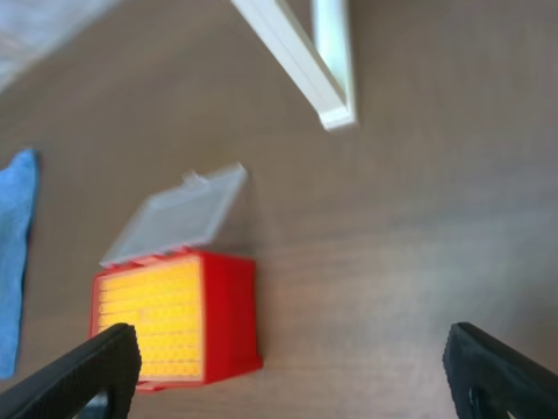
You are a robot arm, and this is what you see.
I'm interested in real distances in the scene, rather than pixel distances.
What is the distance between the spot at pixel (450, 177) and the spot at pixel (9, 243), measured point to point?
~57.4 cm

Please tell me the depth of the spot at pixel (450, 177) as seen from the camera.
~23.1 cm

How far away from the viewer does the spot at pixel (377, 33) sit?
~28.2 cm

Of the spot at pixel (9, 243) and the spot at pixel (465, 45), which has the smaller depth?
the spot at pixel (465, 45)

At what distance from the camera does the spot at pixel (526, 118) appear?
~21.4 cm

